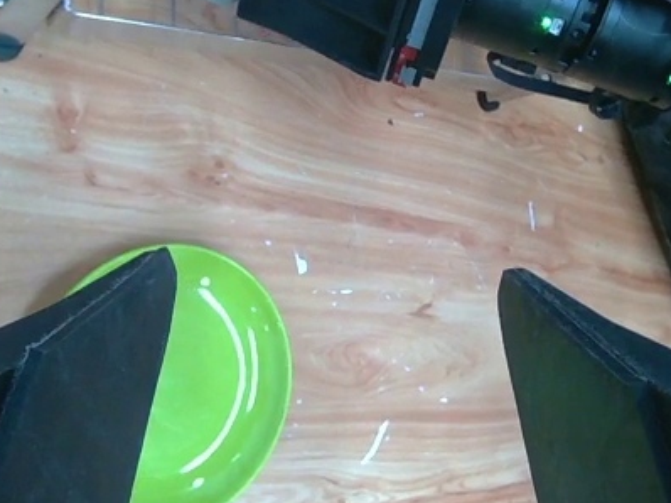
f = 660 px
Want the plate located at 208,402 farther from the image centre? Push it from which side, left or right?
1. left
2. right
2.
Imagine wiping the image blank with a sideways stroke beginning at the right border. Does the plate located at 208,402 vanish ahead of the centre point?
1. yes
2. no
2.
